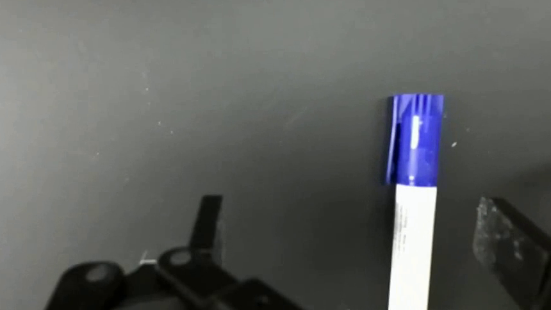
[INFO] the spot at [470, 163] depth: 20.5cm.
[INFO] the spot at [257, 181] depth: 19.9cm.
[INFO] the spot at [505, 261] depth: 14.3cm.
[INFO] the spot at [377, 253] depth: 20.6cm.
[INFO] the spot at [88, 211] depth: 19.6cm.
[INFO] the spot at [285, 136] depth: 19.8cm.
